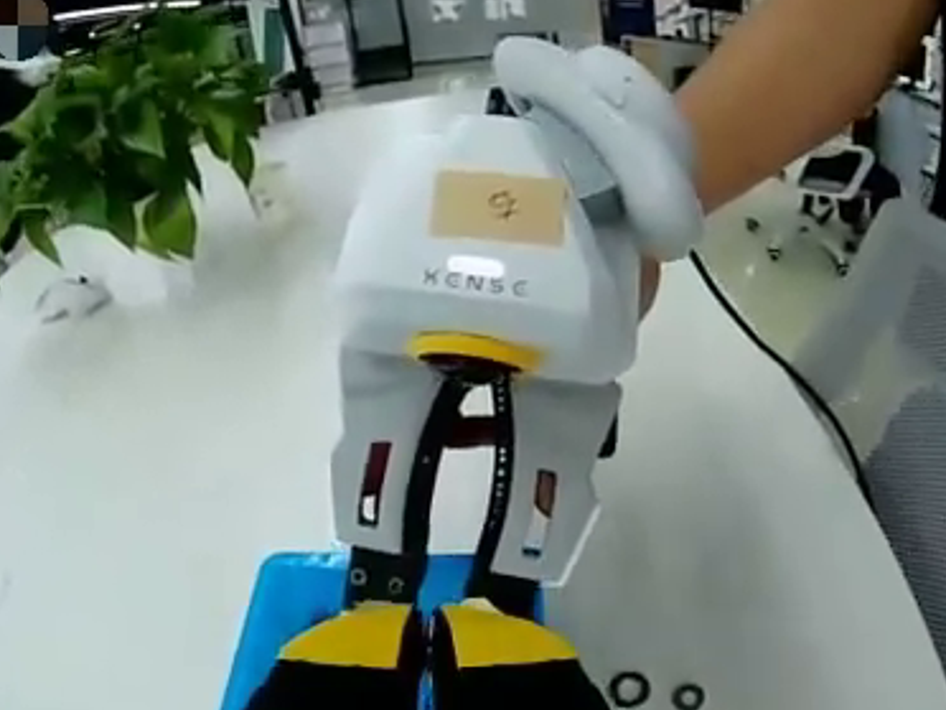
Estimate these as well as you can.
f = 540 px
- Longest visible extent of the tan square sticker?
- It measures roughly 2.5 cm.
